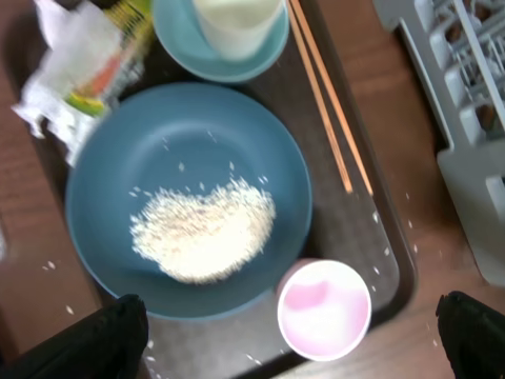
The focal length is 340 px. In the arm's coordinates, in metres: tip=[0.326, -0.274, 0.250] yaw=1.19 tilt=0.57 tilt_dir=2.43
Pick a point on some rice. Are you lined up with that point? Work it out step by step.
Rice: pixel (200, 233)
Going straight down, the gripper lands at: (238, 244)
Gap right in the image ~ -0.037 m
Gap up in the image ~ 0.011 m
Image right, in the arm's axes = (cos(yaw), sin(yaw)) = (cos(1.19), sin(1.19)) = (0.372, 0.928)
Image up, in the arm's axes = (-sin(yaw), cos(yaw)) = (-0.928, 0.372)
Move = gap right * image right + gap up * image up = -0.037 * (0.372, 0.928) + 0.011 * (-0.928, 0.372) = (-0.024, -0.030) m
Goal = tip + move = (0.326, -0.274) + (-0.024, -0.030) = (0.302, -0.304) m
Distance to move = sqrt((-0.024)**2 + (-0.030)**2) = 0.038 m
Lined up (within 0.02 m)? 0.038 >= 0.02, so no
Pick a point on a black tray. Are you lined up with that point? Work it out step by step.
Black tray: pixel (233, 346)
Going straight down, the gripper lands at: (238, 244)
Gap right in the image ~ -0.003 m
Gap up in the image ~ -0.101 m
Image right, in the arm's axes = (cos(yaw), sin(yaw)) = (cos(1.19), sin(1.19)) = (0.372, 0.928)
Image up, in the arm's axes = (-sin(yaw), cos(yaw)) = (-0.928, 0.372)
Move = gap right * image right + gap up * image up = -0.003 * (0.372, 0.928) + (-0.101) * (-0.928, 0.372) = (0.093, -0.040) m
Goal = tip + move = (0.326, -0.274) + (0.093, -0.040) = (0.419, -0.314) m
Distance to move = sqrt(0.093**2 + (-0.040)**2) = 0.101 m
Lined up (within 0.02 m)? 0.101 >= 0.02, so no
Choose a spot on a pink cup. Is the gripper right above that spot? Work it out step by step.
Pink cup: pixel (324, 308)
Going straight down, the gripper lands at: (238, 244)
Gap right in the image ~ 0.074 m
Gap up in the image ~ -0.053 m
Image right, in the arm's axes = (cos(yaw), sin(yaw)) = (cos(1.19), sin(1.19)) = (0.372, 0.928)
Image up, in the arm's axes = (-sin(yaw), cos(yaw)) = (-0.928, 0.372)
Move = gap right * image right + gap up * image up = 0.074 * (0.372, 0.928) + (-0.053) * (-0.928, 0.372) = (0.077, 0.049) m
Goal = tip + move = (0.326, -0.274) + (0.077, 0.049) = (0.403, -0.225) m
Distance to move = sqrt(0.077**2 + 0.049**2) = 0.091 m
Lined up (within 0.02 m)? 0.091 >= 0.02, so no
